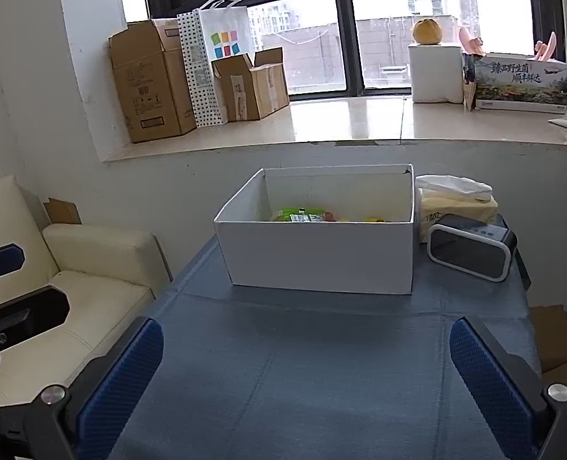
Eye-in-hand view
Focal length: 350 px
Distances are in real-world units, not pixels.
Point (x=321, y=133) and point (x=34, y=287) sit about 123.2 centimetres from each other.
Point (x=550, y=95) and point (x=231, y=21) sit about 105.3 centimetres from each other.
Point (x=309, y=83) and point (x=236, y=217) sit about 85.7 centimetres from each other.
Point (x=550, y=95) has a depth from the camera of 70.8 centimetres.
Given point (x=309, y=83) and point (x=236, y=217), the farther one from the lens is point (x=309, y=83).
